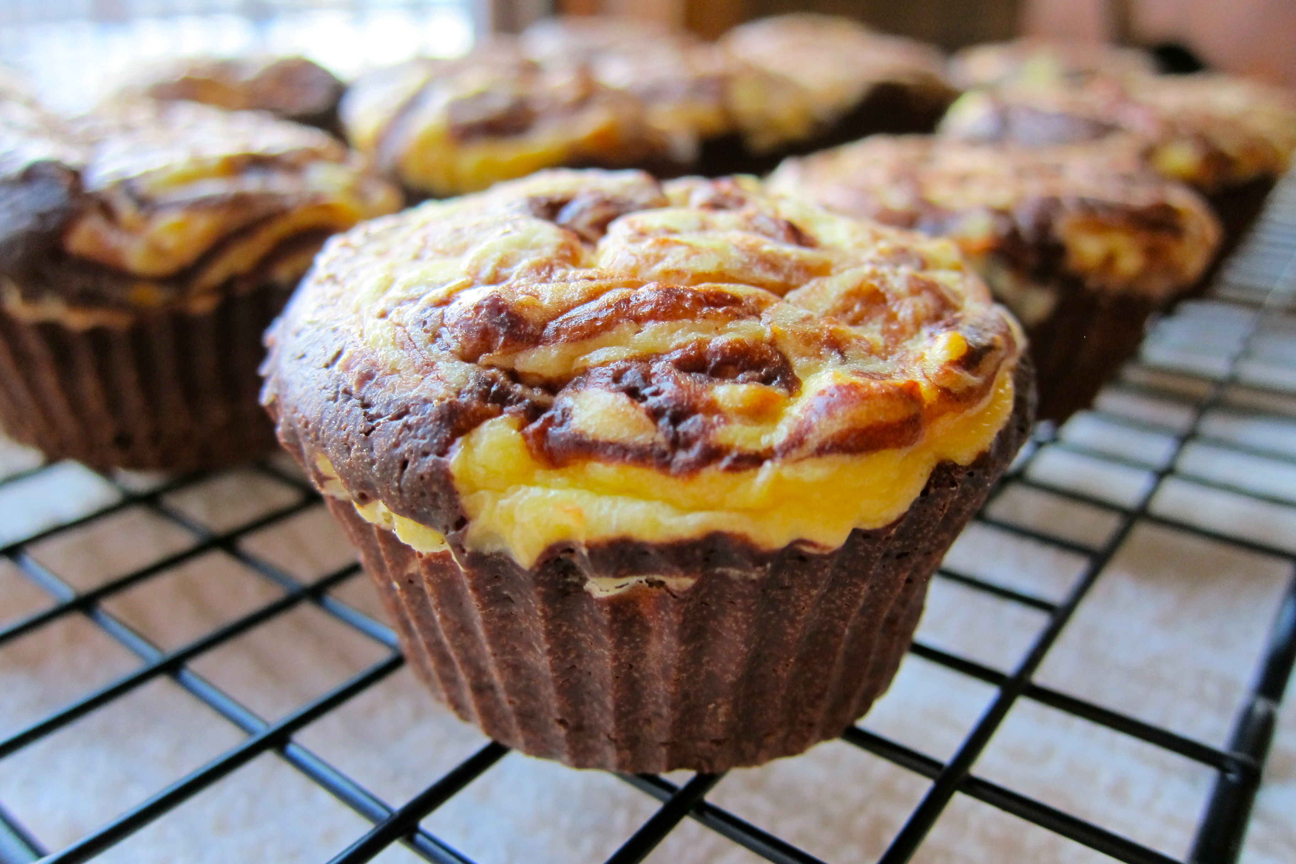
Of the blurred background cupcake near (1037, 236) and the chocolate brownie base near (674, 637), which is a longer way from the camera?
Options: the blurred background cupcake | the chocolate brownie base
the blurred background cupcake
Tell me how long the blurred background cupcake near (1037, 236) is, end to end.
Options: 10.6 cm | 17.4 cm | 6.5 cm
6.5 cm
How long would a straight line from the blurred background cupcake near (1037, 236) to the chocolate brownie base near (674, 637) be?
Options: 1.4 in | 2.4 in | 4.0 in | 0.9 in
4.0 in
